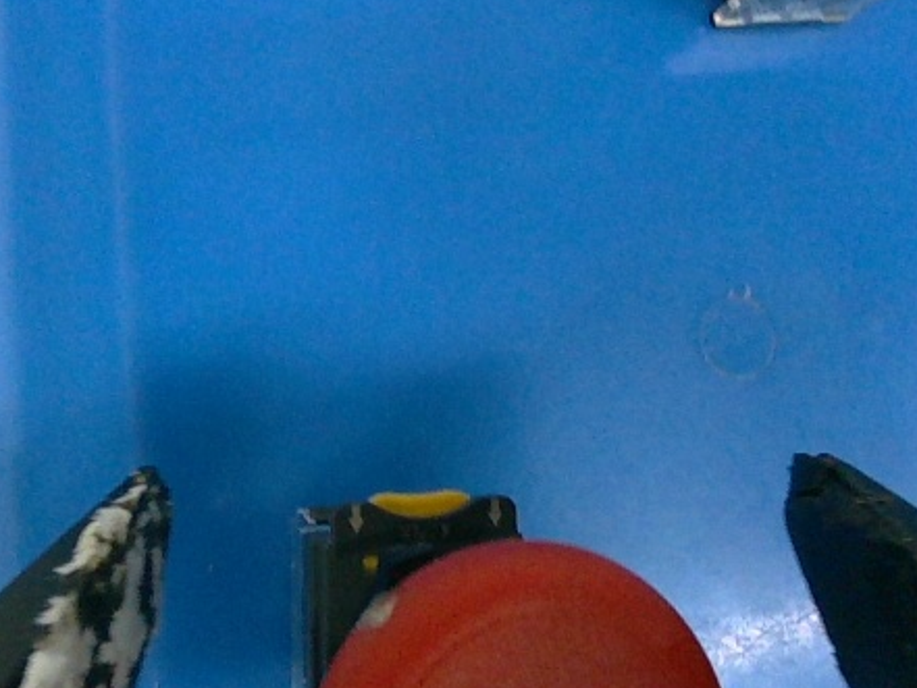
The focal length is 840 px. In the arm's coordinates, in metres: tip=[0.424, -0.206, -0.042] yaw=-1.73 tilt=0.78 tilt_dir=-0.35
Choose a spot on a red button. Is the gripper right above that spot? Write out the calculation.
Red button: at (520, 668)
Going straight down, the gripper lands at: (456, 492)
Error right in the image ≈ -0.004 m
Error up in the image ≈ -0.016 m
Image right, in the arm's axes = (cos(yaw), sin(yaw)) = (cos(-1.73), sin(-1.73)) = (-0.159, -0.987)
Image up, in the arm's axes = (-sin(yaw), cos(yaw)) = (0.987, -0.159)
Move = error right * image right + error up * image up = -0.004 * (-0.159, -0.987) + (-0.016) * (0.987, -0.159) = (-0.015, 0.006) m
New position = tip + move = (0.424, -0.206) + (-0.015, 0.006) = (0.409, -0.200) m
Length of the move = sqrt((-0.015)^2 + 0.006^2) = 0.016 m
Lined up (within 0.02 m)? 0.016 < 0.02, so yes
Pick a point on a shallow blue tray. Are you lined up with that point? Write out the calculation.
Shallow blue tray: at (352, 161)
Going straight down, the gripper lands at: (456, 492)
Error right in the image ≈ -0.010 m
Error up in the image ≈ 0.059 m
Image right, in the arm's axes = (cos(yaw), sin(yaw)) = (cos(-1.73), sin(-1.73)) = (-0.159, -0.987)
Image up, in the arm's axes = (-sin(yaw), cos(yaw)) = (0.987, -0.159)
Move = error right * image right + error up * image up = -0.010 * (-0.159, -0.987) + 0.059 * (0.987, -0.159) = (0.060, 0.000) m
New position = tip + move = (0.424, -0.206) + (0.060, 0.000) = (0.484, -0.206) m
Length of the move = sqrt(0.060^2 + 0.000^2) = 0.060 m
Lined up (within 0.02 m)? 0.060 >= 0.02, so no
